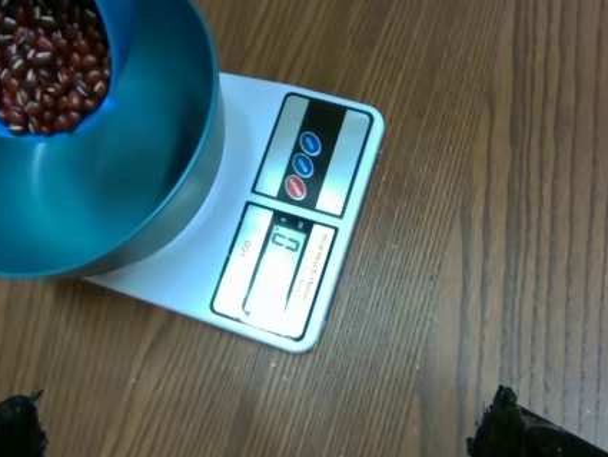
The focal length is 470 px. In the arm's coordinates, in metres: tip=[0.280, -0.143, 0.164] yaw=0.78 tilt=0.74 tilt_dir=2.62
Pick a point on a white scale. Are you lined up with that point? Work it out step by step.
White scale: at (243, 272)
Spot straight below the gripper: (339, 394)
Gap right in the picture ≈ -0.050 m
Gap up in the picture ≈ 0.066 m
Picture right, in the arm's axes = (cos(yaw), sin(yaw)) = (cos(0.78), sin(0.78)) = (0.711, 0.703)
Picture up, in the arm's axes = (-sin(yaw), cos(yaw)) = (-0.703, 0.711)
Move = gap right × picture right + gap up × picture up = -0.050 × (0.711, 0.703) + 0.066 × (-0.703, 0.711) = (-0.082, 0.012) m
Target = tip + move = (0.280, -0.143) + (-0.082, 0.012) = (0.198, -0.131) m
Length of the move = √((-0.082)² + 0.012²) = 0.083 m
Lined up (within 0.02 m)? 0.083 ≥ 0.02, so no
